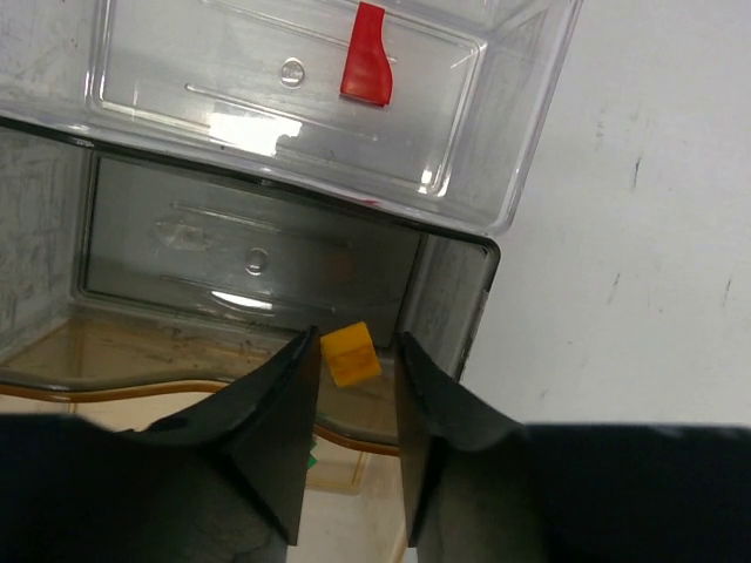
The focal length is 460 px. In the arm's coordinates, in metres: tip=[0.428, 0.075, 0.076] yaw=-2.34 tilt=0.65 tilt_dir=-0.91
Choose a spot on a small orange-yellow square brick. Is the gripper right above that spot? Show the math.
Small orange-yellow square brick: at (347, 348)
Going straight down, the gripper lands at: (355, 338)
Gap right in the image ≈ -0.003 m
Gap up in the image ≈ -0.001 m
Image right, in the arm's axes = (cos(yaw), sin(yaw)) = (cos(-2.34), sin(-2.34)) = (-0.696, -0.718)
Image up, in the arm's axes = (-sin(yaw), cos(yaw)) = (0.718, -0.696)
Move = gap right · image right + gap up · image up = -0.003 · (-0.696, -0.718) + (-0.001) · (0.718, -0.696) = (0.001, 0.003) m
New position = tip + move = (0.428, 0.075) + (0.001, 0.003) = (0.429, 0.078) m
Length of the move = √(0.001² + 0.003²) = 0.003 m
Lined up (within 0.02 m)? 0.003 < 0.02, so yes
